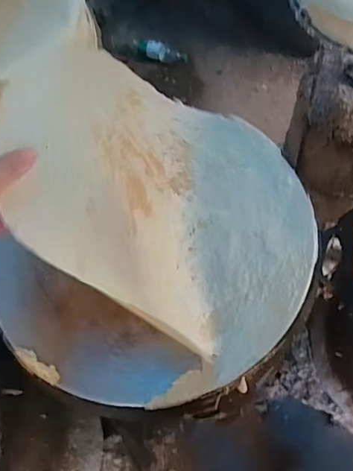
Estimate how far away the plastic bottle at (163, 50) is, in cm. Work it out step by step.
Edge pixels: (132, 45), (187, 58)
Real size ≈ 21.7 cm
Size in the image = √((187 - 132)² + (58 - 45)²) = 57 px
Focal length ≈ 450 px
Distance from the camera = focal length · real size / size in the image = 450 · 21.7 / 57 = 171.3 cm
